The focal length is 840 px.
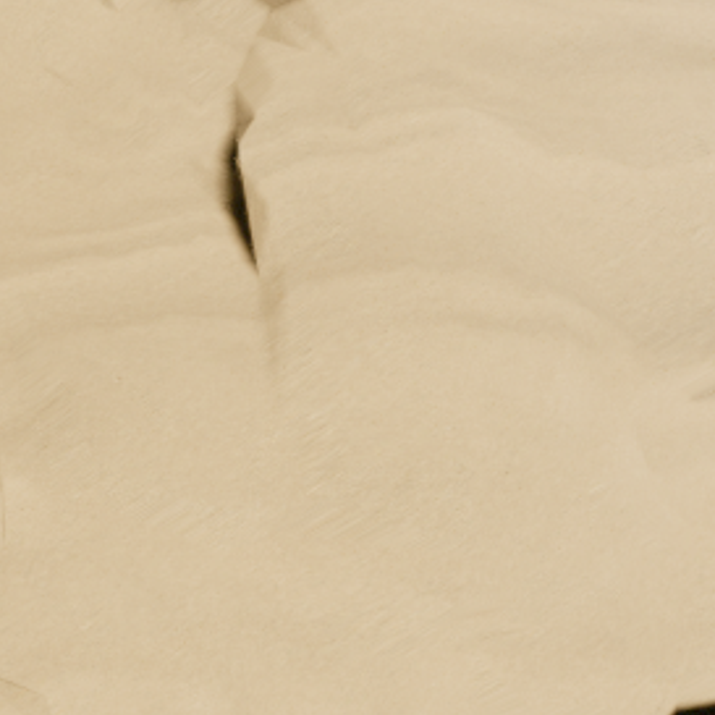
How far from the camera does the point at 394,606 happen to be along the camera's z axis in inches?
234

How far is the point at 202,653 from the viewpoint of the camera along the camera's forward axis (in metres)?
6.03

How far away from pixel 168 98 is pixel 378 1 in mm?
2047

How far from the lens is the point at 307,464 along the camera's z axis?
19.6 feet

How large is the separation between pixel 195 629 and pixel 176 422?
51.0 inches

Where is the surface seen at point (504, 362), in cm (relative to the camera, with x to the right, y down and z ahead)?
(103, 2, 581)

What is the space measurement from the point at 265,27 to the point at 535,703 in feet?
19.5

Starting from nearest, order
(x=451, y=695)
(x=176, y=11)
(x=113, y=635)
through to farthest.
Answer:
(x=113, y=635), (x=451, y=695), (x=176, y=11)

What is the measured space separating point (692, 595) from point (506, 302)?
2772mm

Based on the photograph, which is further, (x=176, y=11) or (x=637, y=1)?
(x=176, y=11)

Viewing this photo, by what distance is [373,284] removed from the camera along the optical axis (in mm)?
6007

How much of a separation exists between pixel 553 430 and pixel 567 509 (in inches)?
22.7

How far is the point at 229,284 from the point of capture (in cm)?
661

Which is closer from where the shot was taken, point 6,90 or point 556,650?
point 556,650

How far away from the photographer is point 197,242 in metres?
6.95

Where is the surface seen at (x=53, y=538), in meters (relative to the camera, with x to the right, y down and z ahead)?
(-1.84, 1.07, 6.20)

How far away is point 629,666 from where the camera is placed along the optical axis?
6.44 metres

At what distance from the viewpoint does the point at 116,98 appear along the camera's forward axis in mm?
7593

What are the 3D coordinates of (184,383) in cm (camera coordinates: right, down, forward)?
(-111, 12, 620)

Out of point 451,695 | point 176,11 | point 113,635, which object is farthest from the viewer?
point 176,11

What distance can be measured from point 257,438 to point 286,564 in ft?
2.79

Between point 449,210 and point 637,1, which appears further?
point 637,1

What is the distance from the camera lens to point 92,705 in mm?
5946
